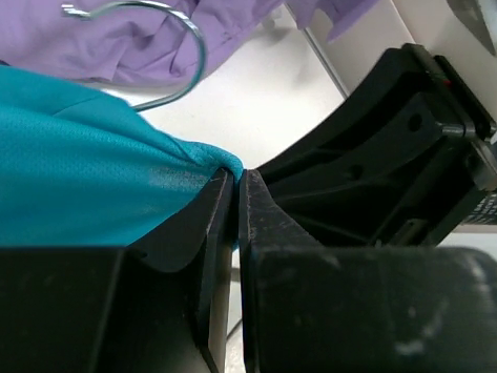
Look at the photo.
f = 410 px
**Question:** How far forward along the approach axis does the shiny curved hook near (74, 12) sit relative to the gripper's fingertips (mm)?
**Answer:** approx. 341 mm

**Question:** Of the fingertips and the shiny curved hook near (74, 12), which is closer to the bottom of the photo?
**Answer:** the fingertips

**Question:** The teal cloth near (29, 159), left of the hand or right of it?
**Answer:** left

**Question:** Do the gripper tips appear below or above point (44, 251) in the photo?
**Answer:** above

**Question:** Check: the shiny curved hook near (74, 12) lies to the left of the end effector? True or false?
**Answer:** true

